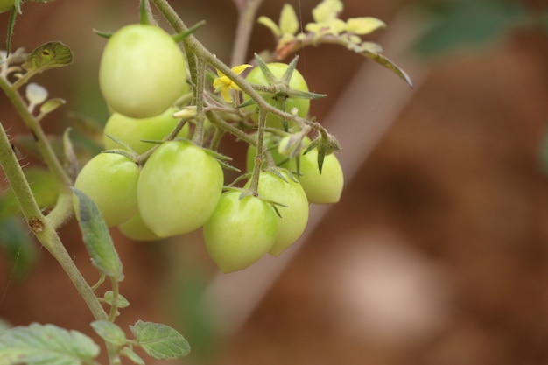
### How far away does the yellow tomato flower sit from the point where this was shot, in inches? No need to be exact. Use a full sentence.
The z-distance from the camera to the yellow tomato flower is 22 inches.

### From this vantage point, how far off is the green stem at (200, 102), in inches? No need to be exact. Use a full sentence.
The scene depth at the green stem at (200, 102) is 21 inches.

### For this image, determine the depth of the green tomato at (179, 188). Answer in inches. No need to be exact. Use a full sentence.
The green tomato at (179, 188) appears at a camera distance of 20 inches.

### How far into the scene is the tomato cluster, counting from the camera, in inches? No need to be exact. Use a full sentence.
From the lens, the tomato cluster is about 20 inches away.

### Compare the depth of the tomato leaf at (97, 238) and the spot at pixel (326, 186). Which is farther? Use a full sentence.
Of the tomato leaf at (97, 238) and the spot at pixel (326, 186), the more remote from the camera is the spot at pixel (326, 186).

### What's the depth of the spot at pixel (165, 178) in this frame, in inches? No need to be exact. Use a full sentence.
Along the camera's viewing axis, the spot at pixel (165, 178) is 20 inches out.

